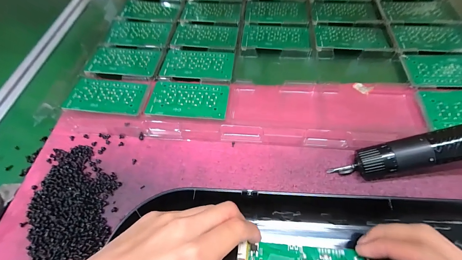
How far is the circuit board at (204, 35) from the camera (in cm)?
39.7
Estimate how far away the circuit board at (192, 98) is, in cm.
31.9
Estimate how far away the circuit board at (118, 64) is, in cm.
36.9
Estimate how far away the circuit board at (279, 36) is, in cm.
38.6
